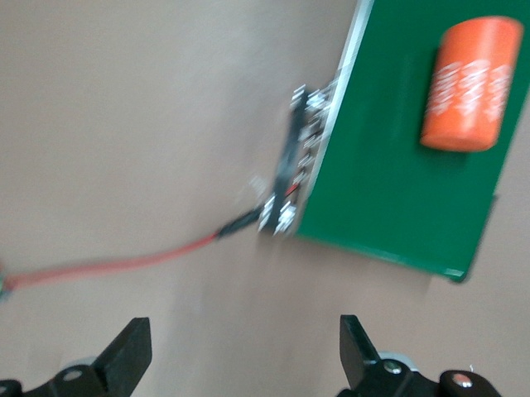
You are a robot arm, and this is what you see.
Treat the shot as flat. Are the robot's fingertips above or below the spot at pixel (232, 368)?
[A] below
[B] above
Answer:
[B]
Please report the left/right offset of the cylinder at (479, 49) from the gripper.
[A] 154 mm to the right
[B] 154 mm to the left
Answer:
[A]
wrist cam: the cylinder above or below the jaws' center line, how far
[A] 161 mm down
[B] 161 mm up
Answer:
[B]
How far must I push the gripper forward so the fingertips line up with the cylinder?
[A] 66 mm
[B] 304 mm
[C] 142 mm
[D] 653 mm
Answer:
[A]
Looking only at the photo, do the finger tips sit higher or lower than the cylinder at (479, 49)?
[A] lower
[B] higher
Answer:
[A]
